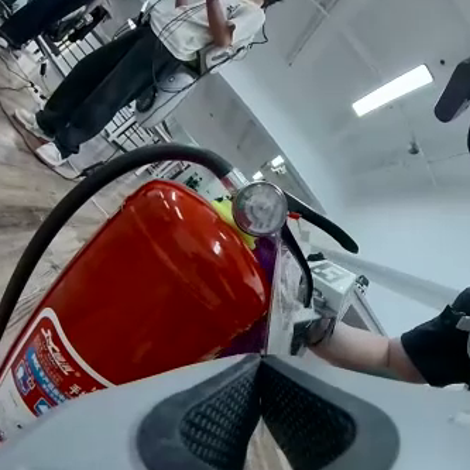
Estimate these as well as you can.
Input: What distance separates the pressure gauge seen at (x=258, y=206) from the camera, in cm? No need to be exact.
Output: 14 cm
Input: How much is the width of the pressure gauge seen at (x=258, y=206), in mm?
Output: 36 mm
